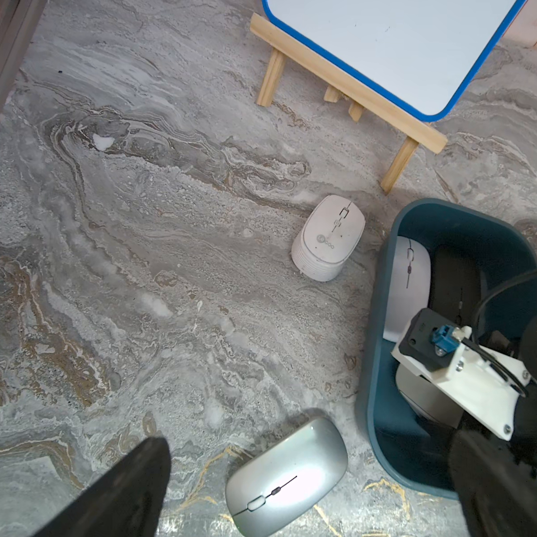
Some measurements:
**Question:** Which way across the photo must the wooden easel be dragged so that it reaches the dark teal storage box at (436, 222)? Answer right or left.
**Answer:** right

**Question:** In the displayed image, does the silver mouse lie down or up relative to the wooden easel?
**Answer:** down

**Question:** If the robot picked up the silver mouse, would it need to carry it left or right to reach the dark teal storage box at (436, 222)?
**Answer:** right

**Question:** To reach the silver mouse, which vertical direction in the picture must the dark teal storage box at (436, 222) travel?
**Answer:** down

